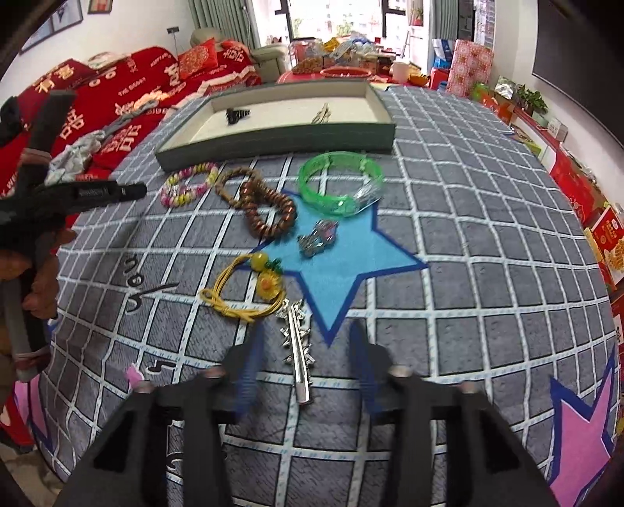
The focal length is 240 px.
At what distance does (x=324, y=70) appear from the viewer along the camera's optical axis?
661 millimetres

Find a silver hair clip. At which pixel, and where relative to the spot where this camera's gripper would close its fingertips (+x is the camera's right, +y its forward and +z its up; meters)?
(298,347), offset (-0.005, 0.000, -0.009)

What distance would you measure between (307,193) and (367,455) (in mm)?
189

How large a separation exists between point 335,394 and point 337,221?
0.124 metres

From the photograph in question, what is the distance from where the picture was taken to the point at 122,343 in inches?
5.60

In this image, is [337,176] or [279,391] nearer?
[279,391]

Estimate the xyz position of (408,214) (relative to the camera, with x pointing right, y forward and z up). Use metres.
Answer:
(0.084, 0.180, 0.042)

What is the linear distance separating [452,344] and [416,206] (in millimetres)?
116

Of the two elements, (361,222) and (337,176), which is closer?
(361,222)

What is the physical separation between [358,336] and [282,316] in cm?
5.3

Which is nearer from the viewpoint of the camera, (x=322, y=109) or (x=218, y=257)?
(x=218, y=257)

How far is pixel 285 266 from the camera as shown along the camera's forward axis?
0.542 feet

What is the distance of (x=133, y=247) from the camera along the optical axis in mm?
197

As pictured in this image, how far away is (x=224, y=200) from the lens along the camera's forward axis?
0.212 m

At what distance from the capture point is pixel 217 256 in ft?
0.581

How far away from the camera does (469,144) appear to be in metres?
0.243

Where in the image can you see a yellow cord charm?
(250,289)

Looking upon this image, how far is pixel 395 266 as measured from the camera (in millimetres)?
156

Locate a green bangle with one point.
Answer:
[339, 183]

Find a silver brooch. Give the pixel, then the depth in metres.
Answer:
[318, 238], 0.165 metres

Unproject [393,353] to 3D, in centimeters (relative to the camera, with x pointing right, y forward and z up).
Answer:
(5.1, 12.5, -5.0)

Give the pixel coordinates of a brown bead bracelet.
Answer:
(269, 209)
